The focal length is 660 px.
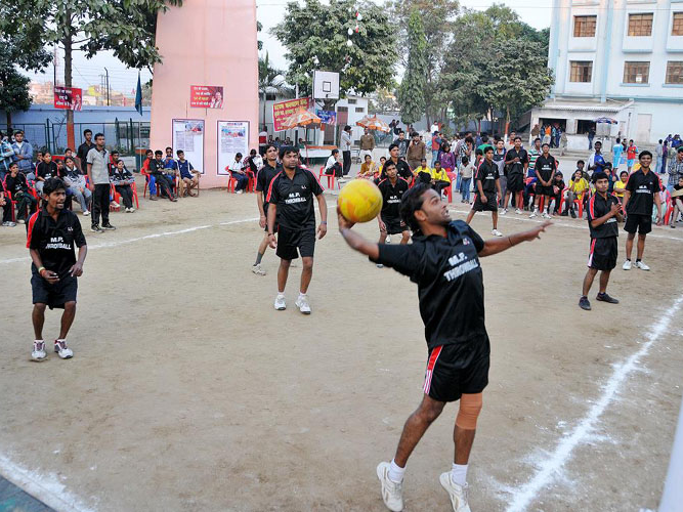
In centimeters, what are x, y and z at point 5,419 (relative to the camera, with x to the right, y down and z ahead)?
(-258, 126, 505)

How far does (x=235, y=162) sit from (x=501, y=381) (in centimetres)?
1578

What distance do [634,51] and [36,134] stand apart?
128 feet

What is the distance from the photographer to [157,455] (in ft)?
14.9

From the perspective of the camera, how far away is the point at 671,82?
150ft

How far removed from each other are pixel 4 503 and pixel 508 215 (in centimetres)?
1418

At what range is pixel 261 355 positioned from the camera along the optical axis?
6.51 meters

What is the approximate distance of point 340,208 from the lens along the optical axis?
4.22 meters

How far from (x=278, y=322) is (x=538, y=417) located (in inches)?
131

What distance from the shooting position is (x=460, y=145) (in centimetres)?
2550

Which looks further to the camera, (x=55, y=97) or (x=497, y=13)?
(x=497, y=13)

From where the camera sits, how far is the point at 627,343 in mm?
7186

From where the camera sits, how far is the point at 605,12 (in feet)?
151

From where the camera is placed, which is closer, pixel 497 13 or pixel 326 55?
pixel 326 55

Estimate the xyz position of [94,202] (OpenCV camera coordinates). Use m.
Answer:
(-4.85, -1.06, 12.92)

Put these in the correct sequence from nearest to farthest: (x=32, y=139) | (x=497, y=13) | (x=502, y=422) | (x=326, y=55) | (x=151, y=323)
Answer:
1. (x=502, y=422)
2. (x=151, y=323)
3. (x=32, y=139)
4. (x=326, y=55)
5. (x=497, y=13)

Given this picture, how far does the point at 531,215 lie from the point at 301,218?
9724mm

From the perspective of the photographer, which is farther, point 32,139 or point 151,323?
point 32,139

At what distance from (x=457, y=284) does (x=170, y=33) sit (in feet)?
60.2

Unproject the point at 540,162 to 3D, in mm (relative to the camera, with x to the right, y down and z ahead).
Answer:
(4970, -2344, 16441)

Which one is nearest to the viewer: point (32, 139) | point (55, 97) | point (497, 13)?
point (55, 97)

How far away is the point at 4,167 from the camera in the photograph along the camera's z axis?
1646 centimetres

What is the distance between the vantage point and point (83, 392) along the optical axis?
5.56m
